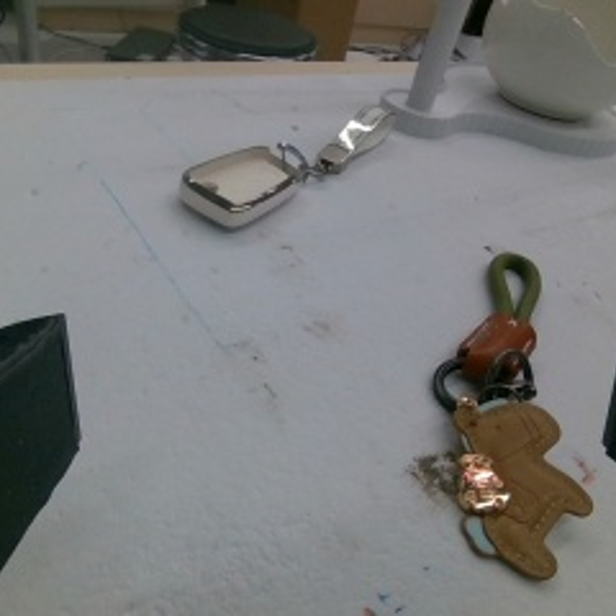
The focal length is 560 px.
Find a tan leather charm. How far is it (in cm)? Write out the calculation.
Position in the image: (514, 429)
Endpoints: (507, 404), (553, 572)
Size in pixels = √((553 - 507)² + (572 - 404)²) = 174 px
Real size ≈ 5.3 cm
Distance from the camera = focal length · real size / size in pixels = 560 · 5.3 / 174 = 17.1 cm
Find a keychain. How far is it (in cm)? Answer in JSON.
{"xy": [517, 494], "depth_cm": 17.0}
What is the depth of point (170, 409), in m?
0.177
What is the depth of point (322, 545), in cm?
15.2
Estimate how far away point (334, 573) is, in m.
0.147
